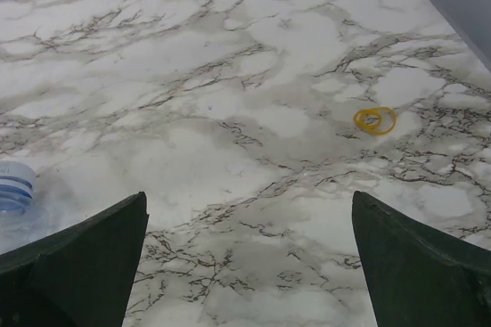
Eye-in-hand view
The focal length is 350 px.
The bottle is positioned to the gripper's left.
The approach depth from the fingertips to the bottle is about 42 mm.
